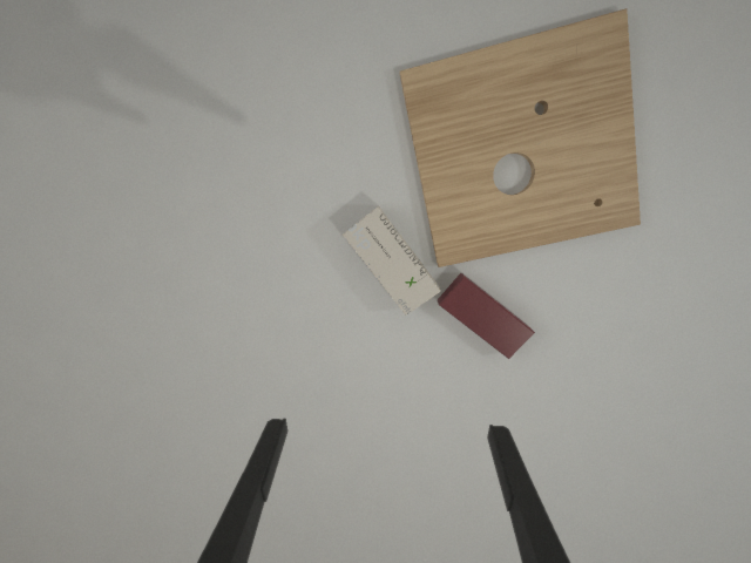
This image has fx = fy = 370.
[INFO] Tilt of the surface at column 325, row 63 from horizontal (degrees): 0
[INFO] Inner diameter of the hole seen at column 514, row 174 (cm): 3
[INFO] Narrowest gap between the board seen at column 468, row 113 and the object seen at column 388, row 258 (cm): 1
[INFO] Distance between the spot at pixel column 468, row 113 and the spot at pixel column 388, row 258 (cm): 12
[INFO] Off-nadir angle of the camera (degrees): 15
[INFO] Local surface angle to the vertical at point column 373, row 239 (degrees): 90
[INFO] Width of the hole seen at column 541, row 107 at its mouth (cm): 1
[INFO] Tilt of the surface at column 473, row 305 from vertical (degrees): 90
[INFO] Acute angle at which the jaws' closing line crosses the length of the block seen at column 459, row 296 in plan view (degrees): 37
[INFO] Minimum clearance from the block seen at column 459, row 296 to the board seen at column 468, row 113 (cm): 1
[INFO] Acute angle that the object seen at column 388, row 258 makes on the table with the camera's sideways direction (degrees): 52
